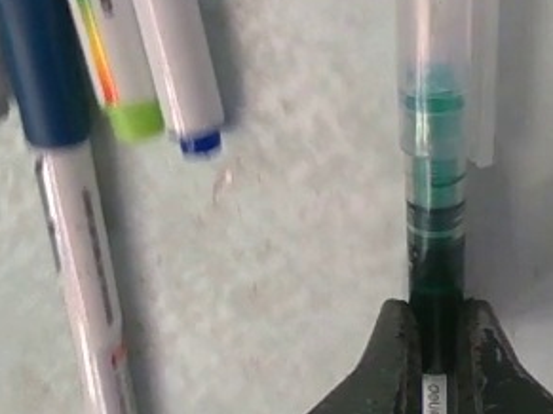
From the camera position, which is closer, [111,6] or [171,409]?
[111,6]

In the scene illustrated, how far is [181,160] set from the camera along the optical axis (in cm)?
15.7

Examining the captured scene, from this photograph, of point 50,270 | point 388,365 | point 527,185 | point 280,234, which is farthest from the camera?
point 50,270

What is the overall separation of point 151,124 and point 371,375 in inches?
2.50

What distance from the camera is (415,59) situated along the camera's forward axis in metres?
0.122

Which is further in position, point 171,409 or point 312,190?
point 171,409

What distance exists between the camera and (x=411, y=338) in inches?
4.66

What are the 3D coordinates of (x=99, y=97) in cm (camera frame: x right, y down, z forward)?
(-2.8, -1.8, 14.5)

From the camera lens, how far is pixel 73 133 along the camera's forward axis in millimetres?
153

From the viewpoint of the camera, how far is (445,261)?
13.5cm

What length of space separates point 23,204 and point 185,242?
3.5 centimetres

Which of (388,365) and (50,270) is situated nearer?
(388,365)

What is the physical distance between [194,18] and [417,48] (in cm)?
3.6

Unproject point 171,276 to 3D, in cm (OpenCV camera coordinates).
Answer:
(-2.0, 1.4, 17.2)

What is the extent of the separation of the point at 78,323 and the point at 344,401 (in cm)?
9.0

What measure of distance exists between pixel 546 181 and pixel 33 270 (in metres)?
0.111

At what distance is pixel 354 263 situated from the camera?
154mm

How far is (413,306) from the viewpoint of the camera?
135mm

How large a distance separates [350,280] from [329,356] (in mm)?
20

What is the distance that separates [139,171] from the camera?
16.2cm

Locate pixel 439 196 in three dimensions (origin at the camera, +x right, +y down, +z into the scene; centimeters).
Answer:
(2.6, -0.2, 13.0)

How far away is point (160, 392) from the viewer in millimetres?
191

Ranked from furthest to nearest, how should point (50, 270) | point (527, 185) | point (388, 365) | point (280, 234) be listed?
point (50, 270) → point (280, 234) → point (527, 185) → point (388, 365)
